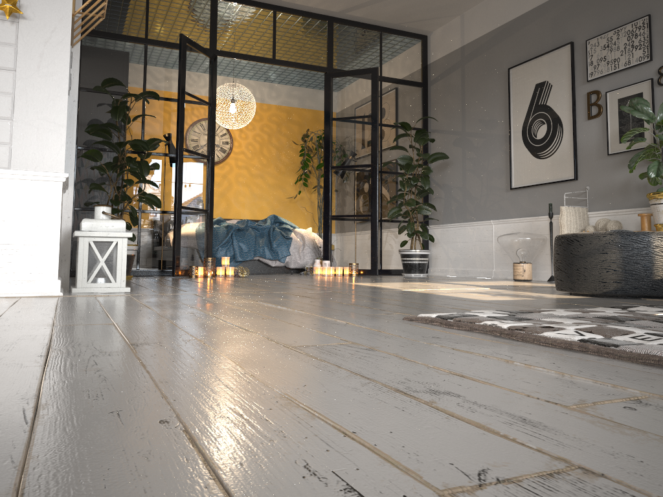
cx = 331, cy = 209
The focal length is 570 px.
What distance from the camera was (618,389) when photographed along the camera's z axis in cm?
86

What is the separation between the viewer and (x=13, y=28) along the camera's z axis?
108 inches

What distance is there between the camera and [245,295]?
288 cm

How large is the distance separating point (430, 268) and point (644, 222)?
308 cm

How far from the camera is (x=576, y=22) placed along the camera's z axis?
16.6ft

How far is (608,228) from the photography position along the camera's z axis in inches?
176

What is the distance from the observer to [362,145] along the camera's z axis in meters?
6.36

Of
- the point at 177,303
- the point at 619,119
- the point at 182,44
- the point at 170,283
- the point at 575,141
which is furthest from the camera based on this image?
the point at 182,44

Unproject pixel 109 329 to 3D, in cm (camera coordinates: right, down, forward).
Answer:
(-59, 32, 153)

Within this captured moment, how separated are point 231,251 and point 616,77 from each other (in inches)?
163

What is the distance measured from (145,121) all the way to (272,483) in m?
5.63

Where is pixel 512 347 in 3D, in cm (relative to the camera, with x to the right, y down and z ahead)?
(39, 30, 125)

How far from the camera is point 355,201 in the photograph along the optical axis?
20.8 feet

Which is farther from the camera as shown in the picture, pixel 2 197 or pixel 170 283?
pixel 170 283

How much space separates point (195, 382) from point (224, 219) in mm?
7809

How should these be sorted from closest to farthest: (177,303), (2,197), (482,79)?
1. (177,303)
2. (2,197)
3. (482,79)

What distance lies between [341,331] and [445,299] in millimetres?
1318

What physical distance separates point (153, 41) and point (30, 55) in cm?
318

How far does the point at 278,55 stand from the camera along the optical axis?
6357mm

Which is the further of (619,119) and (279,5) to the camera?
(279,5)

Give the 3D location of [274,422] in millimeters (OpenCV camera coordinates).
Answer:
(-67, 251, 673)

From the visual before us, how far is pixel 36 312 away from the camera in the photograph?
1.93m
